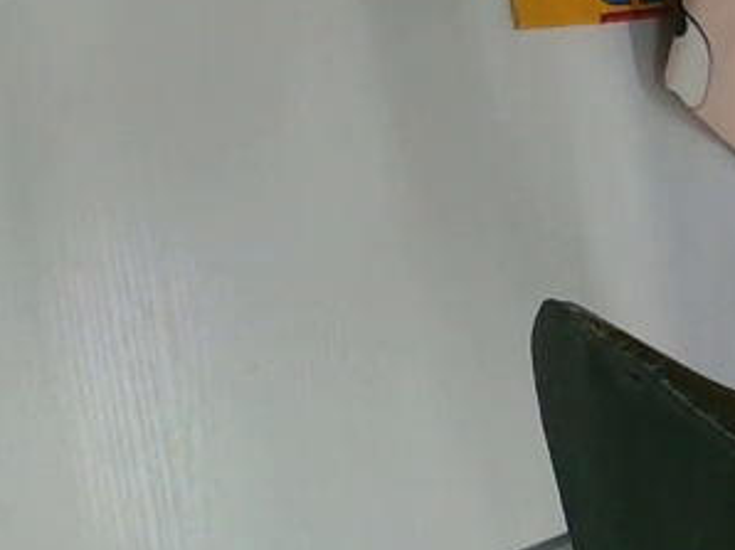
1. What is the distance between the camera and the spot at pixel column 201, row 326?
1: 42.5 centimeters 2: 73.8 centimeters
1
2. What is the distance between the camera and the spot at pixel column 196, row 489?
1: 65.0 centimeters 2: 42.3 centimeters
2
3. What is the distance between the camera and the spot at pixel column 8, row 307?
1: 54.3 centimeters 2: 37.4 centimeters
2
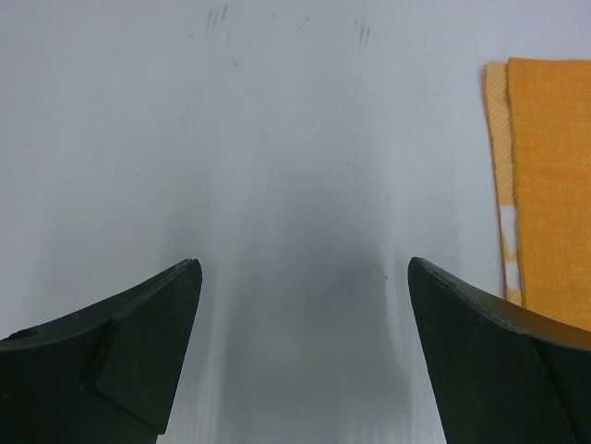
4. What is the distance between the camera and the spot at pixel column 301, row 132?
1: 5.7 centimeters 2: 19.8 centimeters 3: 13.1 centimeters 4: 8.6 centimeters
2
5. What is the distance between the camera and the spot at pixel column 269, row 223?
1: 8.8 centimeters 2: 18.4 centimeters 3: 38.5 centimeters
2
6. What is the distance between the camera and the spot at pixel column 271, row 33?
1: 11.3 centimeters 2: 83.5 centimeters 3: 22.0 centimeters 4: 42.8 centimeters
3
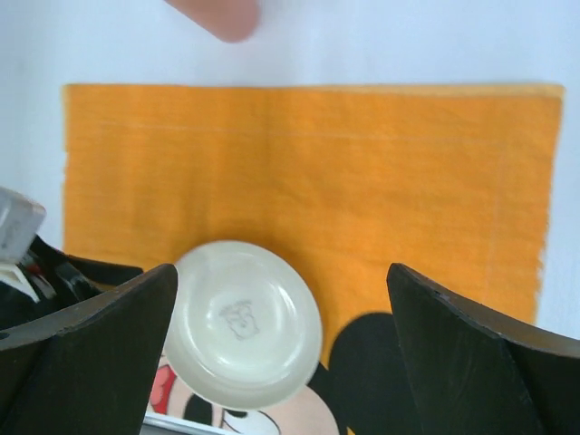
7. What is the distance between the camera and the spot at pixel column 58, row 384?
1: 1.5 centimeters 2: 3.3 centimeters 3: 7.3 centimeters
3
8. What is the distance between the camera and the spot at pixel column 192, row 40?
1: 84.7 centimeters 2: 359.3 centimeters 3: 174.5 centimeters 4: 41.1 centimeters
4
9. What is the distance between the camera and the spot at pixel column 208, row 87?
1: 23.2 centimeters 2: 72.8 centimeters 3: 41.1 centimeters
3
